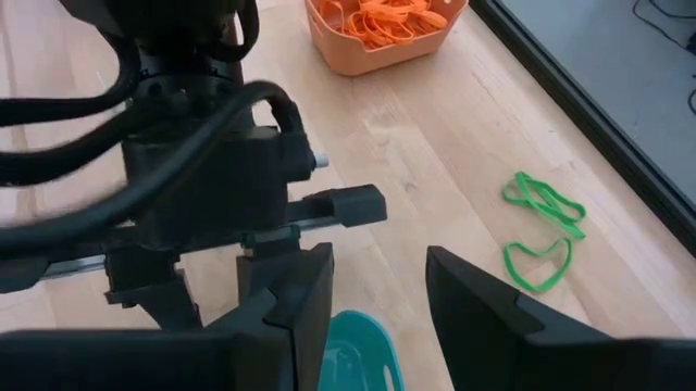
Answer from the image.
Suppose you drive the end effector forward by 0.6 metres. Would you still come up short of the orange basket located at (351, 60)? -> no
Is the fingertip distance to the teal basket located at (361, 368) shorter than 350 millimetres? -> yes
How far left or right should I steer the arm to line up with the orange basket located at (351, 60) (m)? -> Looks like 0.010 metres left.
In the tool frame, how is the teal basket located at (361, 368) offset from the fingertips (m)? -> Move 0.003 metres left, 0.135 metres down and 0.085 metres forward.
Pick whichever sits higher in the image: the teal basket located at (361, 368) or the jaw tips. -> The jaw tips are higher in the image.
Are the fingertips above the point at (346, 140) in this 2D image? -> No.
